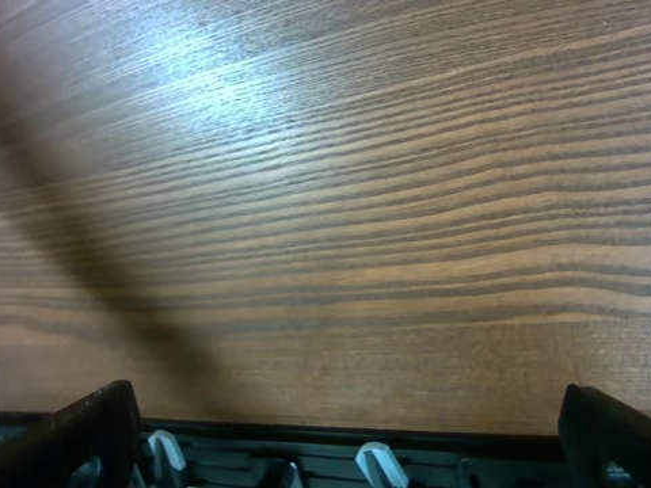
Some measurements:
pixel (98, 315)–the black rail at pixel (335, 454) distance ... 24.4 cm.
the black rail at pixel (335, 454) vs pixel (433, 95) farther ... The black rail at pixel (335, 454).
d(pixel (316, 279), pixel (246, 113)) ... 11.8 cm.
